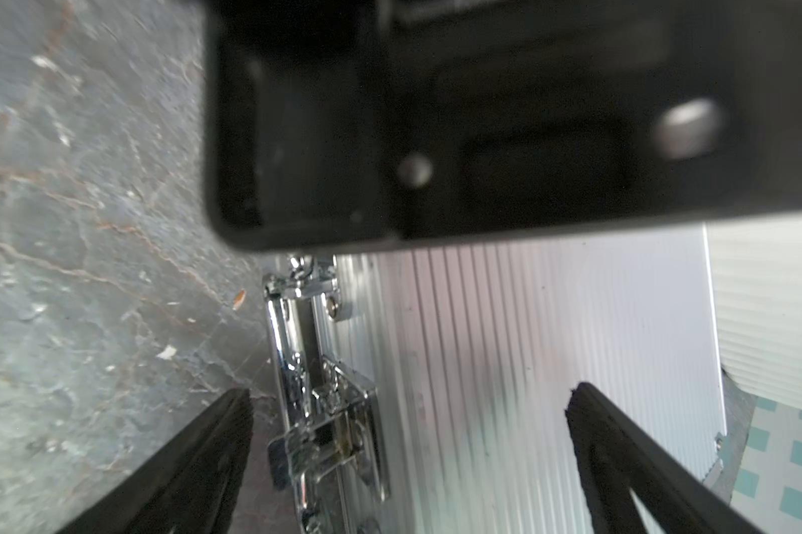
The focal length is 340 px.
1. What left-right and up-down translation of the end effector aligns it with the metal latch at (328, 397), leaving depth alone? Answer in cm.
2.3 cm to the left, 0.2 cm up
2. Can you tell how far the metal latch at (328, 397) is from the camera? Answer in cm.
Around 9.9 cm
